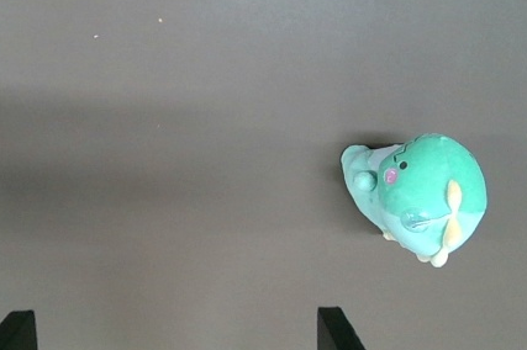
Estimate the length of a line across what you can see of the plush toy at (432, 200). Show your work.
True size ≈ 13.2 cm
Opposite edges: (378, 149), (469, 234)
Apparent size = √((469 - 378)² + (234 - 149)²) = 125 px
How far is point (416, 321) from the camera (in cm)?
67.0
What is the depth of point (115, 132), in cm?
62.0
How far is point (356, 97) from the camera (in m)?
0.602
